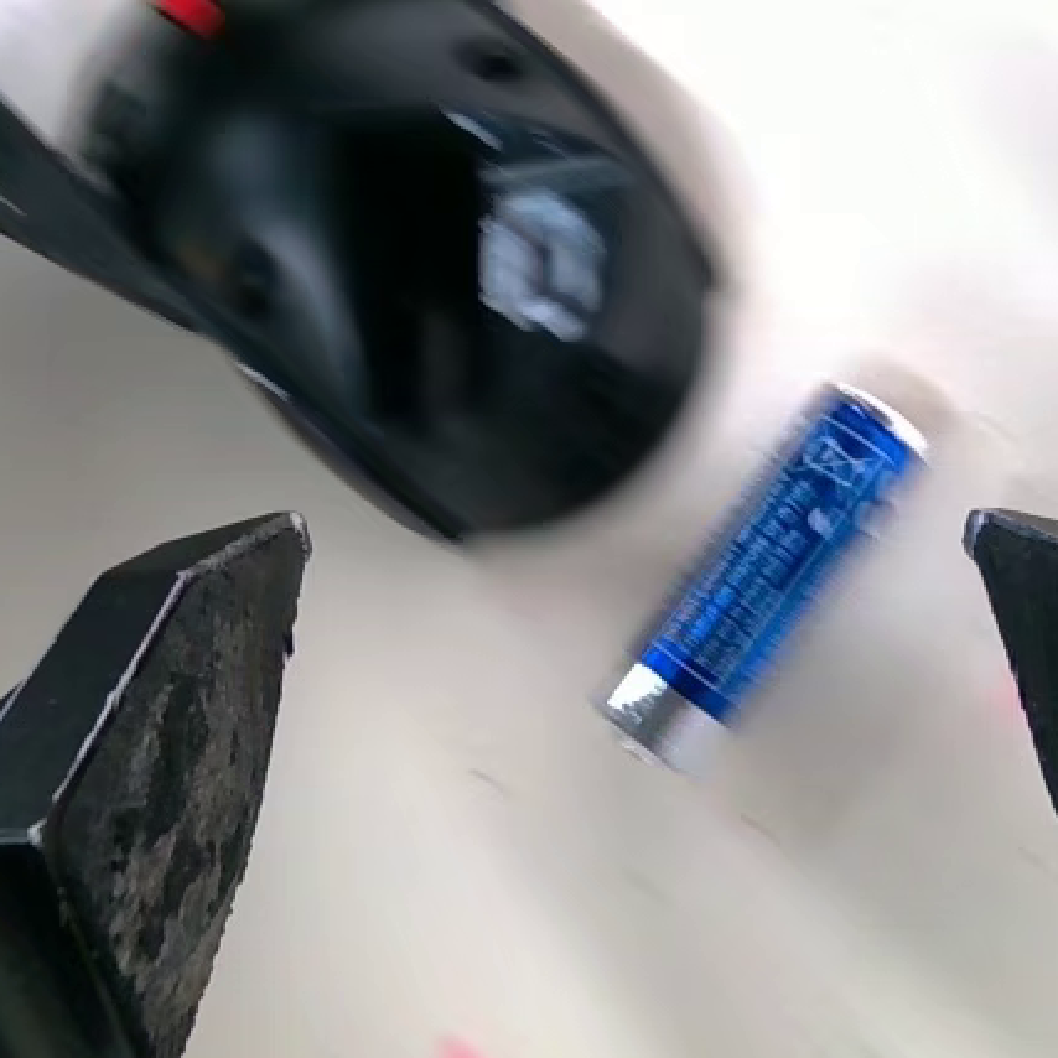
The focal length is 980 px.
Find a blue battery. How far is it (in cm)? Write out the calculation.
Location: (848, 452)
Opposite edges: (633, 745), (886, 405)
Size in pixels = √((886 − 633)² + (745 − 405)²) = 424 px
Real size ≈ 5.3 cm
Depth = focal length × real size / size in pixels = 980 × 5.3 / 424 = 12.2 cm
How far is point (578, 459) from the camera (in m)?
0.13
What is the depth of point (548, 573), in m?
0.13
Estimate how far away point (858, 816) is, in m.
0.11
